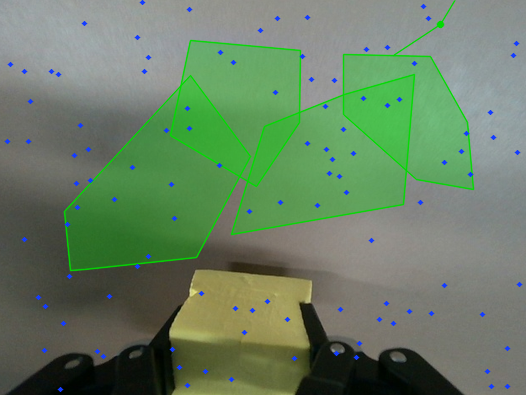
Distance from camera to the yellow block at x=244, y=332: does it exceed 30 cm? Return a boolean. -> false
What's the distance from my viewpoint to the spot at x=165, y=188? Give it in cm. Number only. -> 19.3
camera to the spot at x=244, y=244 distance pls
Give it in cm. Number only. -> 19.6
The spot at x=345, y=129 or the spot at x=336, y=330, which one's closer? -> spot at x=345, y=129
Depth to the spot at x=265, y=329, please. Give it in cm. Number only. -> 12.8
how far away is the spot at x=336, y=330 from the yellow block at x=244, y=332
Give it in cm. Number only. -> 10.2
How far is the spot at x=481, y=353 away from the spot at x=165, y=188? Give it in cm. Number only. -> 22.1
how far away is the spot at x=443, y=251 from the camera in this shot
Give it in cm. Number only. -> 18.8
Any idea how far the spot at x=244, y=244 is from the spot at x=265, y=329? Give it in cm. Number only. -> 7.3
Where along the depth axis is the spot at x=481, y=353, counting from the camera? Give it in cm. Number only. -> 20.1
